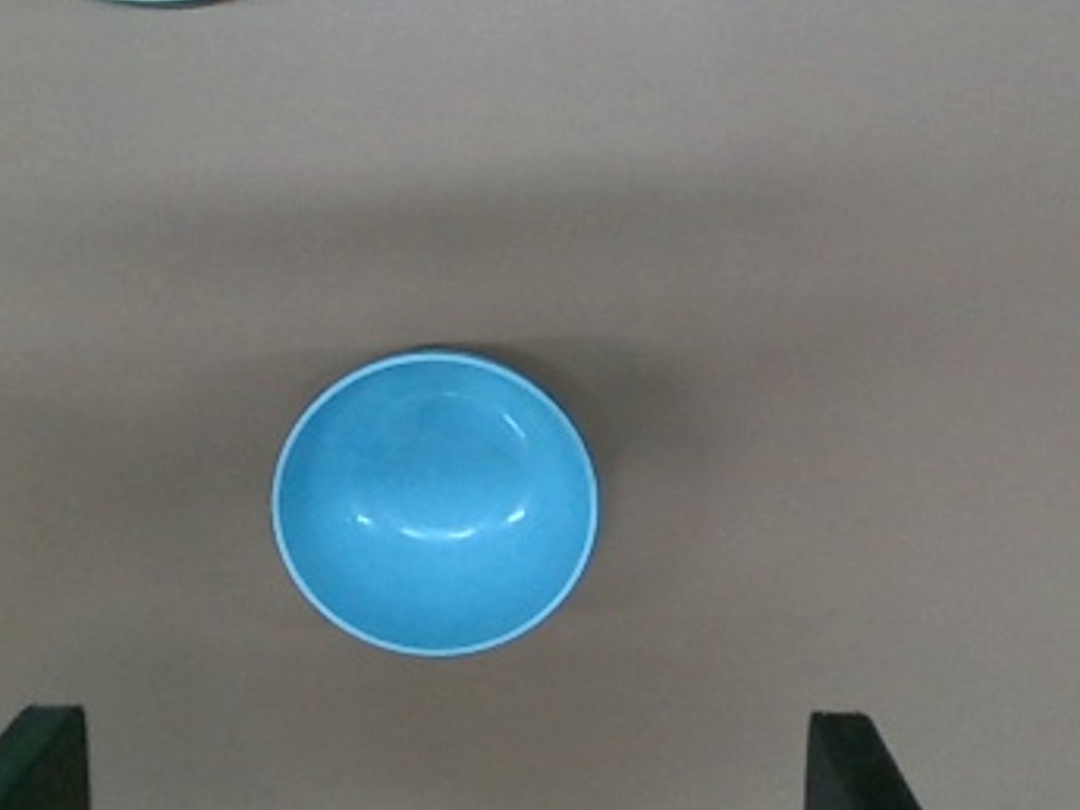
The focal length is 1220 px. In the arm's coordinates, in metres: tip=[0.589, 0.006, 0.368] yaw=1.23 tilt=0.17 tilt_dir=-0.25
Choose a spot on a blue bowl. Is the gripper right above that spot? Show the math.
Blue bowl: at (434, 497)
Going straight down, the gripper lands at: (490, 200)
Offset right in the picture ≈ -0.029 m
Offset up in the picture ≈ -0.136 m
Picture right, in the arm's axes = (cos(yaw), sin(yaw)) = (cos(1.23), sin(1.23)) = (0.334, 0.942)
Picture up, in the arm's axes = (-sin(yaw), cos(yaw)) = (-0.942, 0.334)
Move = offset right × picture right + offset up × picture up = -0.029 × (0.334, 0.942) + (-0.136) × (-0.942, 0.334) = (0.118, -0.073) m
Target = tip + move = (0.589, 0.006) + (0.118, -0.073) = (0.707, -0.067) m
Length of the move = √(0.118² + (-0.073)²) = 0.139 m
Lined up (within 0.02 m)? 0.139 ≥ 0.02, so no
